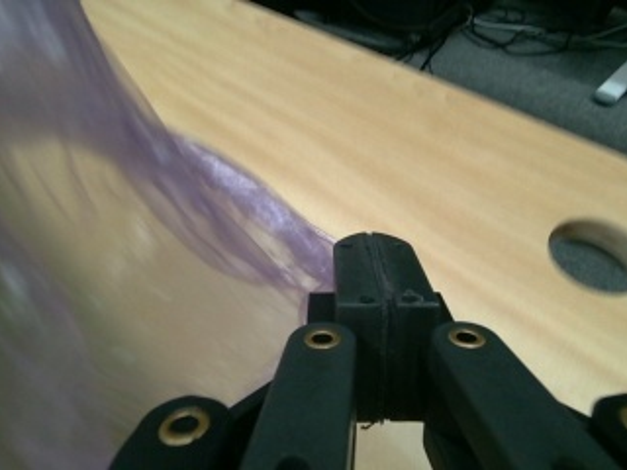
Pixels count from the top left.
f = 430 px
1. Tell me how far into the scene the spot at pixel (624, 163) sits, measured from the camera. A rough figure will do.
26 cm
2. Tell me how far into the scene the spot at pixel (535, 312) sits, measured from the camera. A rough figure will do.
20 cm
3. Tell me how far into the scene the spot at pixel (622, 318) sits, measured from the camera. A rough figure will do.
20 cm
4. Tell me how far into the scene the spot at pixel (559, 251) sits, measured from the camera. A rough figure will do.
23 cm
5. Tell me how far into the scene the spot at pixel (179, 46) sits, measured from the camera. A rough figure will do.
39 cm
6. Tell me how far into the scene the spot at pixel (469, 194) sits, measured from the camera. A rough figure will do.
25 cm
